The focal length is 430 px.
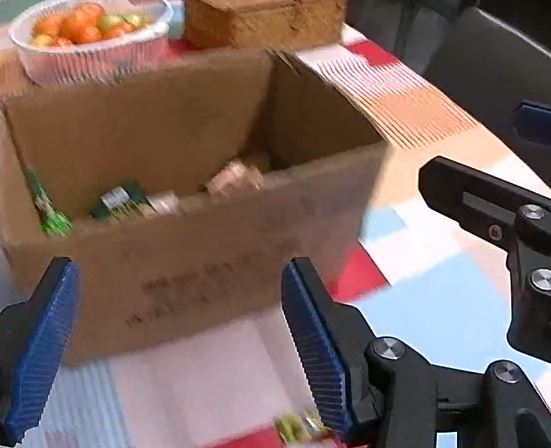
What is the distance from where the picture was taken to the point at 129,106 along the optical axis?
1.004ft

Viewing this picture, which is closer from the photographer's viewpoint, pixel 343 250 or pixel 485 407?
pixel 485 407

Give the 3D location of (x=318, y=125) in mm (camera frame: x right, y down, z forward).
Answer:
(35, -75, 326)

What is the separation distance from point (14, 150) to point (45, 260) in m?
0.139

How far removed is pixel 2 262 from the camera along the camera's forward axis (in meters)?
0.333

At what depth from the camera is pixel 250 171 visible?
1.251 ft

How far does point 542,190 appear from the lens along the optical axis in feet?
1.596

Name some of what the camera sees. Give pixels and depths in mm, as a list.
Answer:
- open cardboard box (186, 241): 223 mm

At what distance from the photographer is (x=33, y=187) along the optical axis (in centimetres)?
30.7

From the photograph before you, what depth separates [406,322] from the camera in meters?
0.351

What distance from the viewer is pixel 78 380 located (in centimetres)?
27.8

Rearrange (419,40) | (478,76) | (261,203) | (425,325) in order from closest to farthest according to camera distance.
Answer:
(261,203) < (425,325) < (478,76) < (419,40)

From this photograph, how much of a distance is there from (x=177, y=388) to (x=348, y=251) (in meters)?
0.162

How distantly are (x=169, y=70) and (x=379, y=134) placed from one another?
164mm

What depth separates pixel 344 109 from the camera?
0.957ft

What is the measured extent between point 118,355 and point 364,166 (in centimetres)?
21.9

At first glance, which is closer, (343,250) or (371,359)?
(371,359)

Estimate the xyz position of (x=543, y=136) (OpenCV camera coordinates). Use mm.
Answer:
(122, -32, 161)
